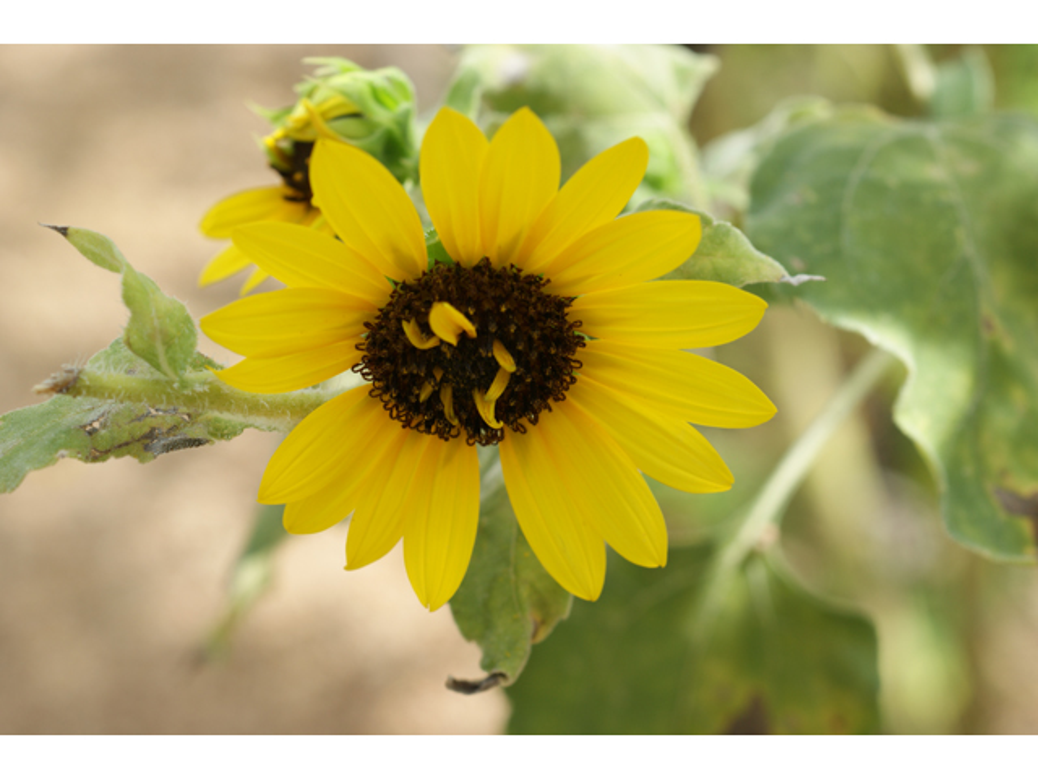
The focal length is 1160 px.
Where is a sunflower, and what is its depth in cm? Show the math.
Location: (488, 352)
Edges: (211, 314), (771, 406)
Size in the image = sqrt((771 - 211)^2 + (406 - 314)^2) = 568 px
Physical size: about 7.4 cm
Distance from the camera = focal length * physical size / size in the image = 1160 * 7.4 / 568 = 15.1 cm
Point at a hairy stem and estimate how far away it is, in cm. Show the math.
Location: (201, 398)
Edges: (65, 388), (331, 398)
Size in the image = sqrt((331 - 65)^2 + (398 - 388)^2) = 266 px
Physical size: about 3.3 cm
Distance from the camera = focal length * physical size / size in the image = 1160 * 3.3 / 266 = 14.4 cm
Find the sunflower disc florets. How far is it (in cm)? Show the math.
Location: (479, 356)
Edges: (354, 369), (583, 340)
Size in the image = sqrt((583 - 354)^2 + (369 - 340)^2) = 231 px
Physical size: about 3.0 cm
Distance from the camera = focal length * physical size / size in the image = 1160 * 3.0 / 231 = 15.1 cm
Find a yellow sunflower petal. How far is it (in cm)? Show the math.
Location: (669, 314)
Edges: (570, 315), (763, 312)
Size in the image = sqrt((763 - 570)^2 + (315 - 312)^2) = 193 px
Physical size: about 2.5 cm
Distance from the camera = focal length * physical size / size in the image = 1160 * 2.5 / 193 = 15.0 cm
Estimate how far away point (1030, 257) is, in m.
0.197
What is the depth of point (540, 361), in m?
0.155
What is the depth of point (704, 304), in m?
0.146
